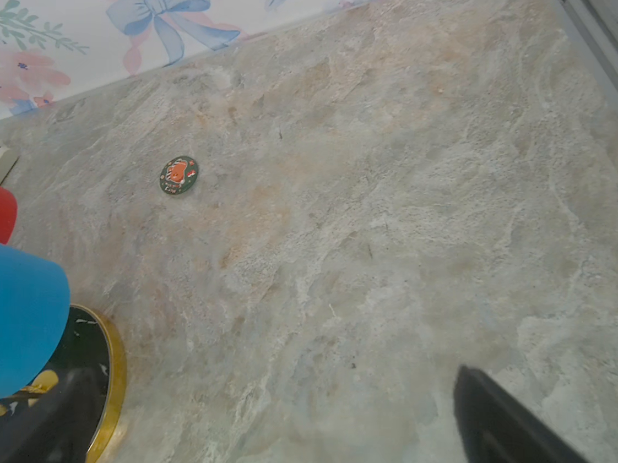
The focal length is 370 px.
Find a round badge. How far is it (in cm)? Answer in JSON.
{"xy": [179, 172], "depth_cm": 44.2}
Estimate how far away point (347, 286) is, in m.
0.334
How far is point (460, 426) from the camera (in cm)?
9.3
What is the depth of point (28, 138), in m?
0.572
